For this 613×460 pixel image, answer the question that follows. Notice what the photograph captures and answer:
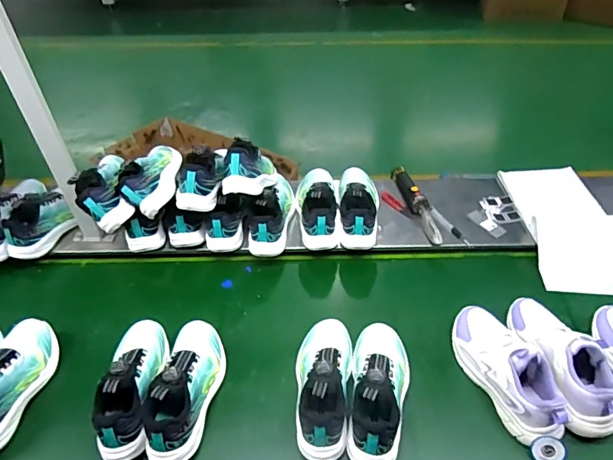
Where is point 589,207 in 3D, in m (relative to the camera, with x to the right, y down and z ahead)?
(0.679, -0.054, 1.072)

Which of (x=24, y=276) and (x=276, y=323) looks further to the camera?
(x=24, y=276)

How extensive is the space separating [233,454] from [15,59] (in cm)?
71.7

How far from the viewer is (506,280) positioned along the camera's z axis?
0.905 metres

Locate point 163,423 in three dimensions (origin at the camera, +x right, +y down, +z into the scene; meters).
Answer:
(-0.208, 0.282, 0.658)

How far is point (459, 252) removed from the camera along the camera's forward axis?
97.9cm

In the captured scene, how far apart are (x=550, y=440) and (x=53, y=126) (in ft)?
3.225

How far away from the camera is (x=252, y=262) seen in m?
1.020

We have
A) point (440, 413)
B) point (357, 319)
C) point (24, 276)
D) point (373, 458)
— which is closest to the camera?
point (373, 458)

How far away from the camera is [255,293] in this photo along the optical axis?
3.085 feet

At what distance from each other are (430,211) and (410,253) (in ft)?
0.423

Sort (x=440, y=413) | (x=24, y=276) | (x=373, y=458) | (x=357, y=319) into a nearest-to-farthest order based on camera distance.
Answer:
(x=373, y=458) → (x=440, y=413) → (x=357, y=319) → (x=24, y=276)

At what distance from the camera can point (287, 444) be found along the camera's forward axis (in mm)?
705

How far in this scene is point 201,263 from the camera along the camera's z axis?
1.036 m

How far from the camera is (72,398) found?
0.821 meters

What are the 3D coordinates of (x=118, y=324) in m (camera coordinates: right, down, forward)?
(-0.385, 0.194, 0.931)

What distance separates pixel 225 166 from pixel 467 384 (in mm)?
607

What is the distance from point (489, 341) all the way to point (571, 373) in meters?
0.126

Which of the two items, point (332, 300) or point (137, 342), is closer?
point (137, 342)

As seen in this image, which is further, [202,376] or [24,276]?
[24,276]

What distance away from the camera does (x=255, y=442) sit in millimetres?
711

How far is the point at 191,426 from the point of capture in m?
0.677

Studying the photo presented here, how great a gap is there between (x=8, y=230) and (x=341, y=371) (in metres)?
0.751
